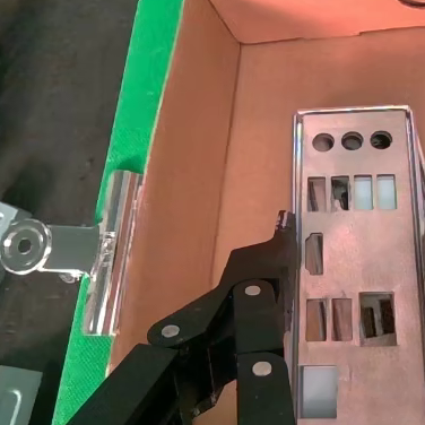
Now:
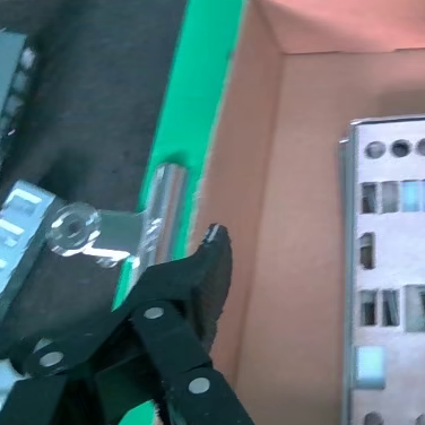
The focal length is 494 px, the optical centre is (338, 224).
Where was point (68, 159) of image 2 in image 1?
[33, 169]
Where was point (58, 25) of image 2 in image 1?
[16, 28]
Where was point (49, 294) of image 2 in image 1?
[18, 312]
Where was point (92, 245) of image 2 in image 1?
[44, 263]
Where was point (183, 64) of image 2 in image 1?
[135, 62]
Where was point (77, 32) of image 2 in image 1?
[36, 34]
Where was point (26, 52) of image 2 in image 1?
out of view
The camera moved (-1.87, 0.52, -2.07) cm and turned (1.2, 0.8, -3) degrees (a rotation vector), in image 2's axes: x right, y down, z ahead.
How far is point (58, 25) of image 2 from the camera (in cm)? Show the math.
Same point in image 1: (16, 28)
Lens distortion: small
Without the rotation = (16, 28) rotated by (-1.2, -0.8, 3) degrees = (19, 21)
Parallax in x = 19 - 58 = -39 px
Pixels from centre = 19 - 338 = -319 px
Depth = (focal length * move right - pixels from centre * move ahead) / parallax = (494 * (-1.87) - (-319) * (-2.07)) / (-39) = (-923.78 - 660.33) / (-39) = -1584.11 / (-39) = 40.6 cm
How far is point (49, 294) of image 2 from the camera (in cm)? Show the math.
Same point in image 1: (18, 312)
Lens distortion: small
Without the rotation = (18, 312) rotated by (-1.2, -0.8, 3) degrees = (2, 306)
Parallax in x = 2 - 49 = -47 px
Pixels from centre = 2 - 338 = -336 px
Depth = (focal length * move right - pixels from centre * move ahead) / parallax = (494 * (-1.87) - (-336) * (-2.07)) / (-47) = (-923.78 - 695.52) / (-47) = -1619.3 / (-47) = 34.5 cm
